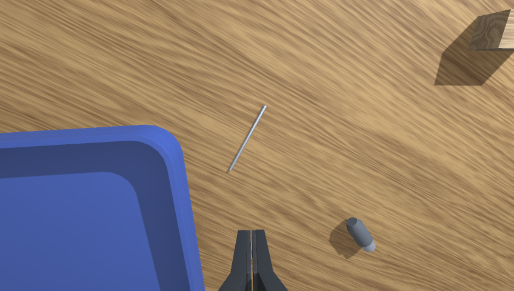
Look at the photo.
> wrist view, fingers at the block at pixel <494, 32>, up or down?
Up.
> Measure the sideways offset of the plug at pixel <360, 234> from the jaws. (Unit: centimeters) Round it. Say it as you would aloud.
Twelve centimetres to the right.
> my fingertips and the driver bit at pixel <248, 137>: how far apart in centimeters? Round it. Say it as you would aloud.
Eleven centimetres.
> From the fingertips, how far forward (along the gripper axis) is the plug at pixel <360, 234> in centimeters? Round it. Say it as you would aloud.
Nine centimetres.
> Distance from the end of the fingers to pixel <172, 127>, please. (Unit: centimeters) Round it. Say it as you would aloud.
Thirteen centimetres.
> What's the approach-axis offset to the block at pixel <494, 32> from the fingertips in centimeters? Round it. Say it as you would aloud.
Eight centimetres.
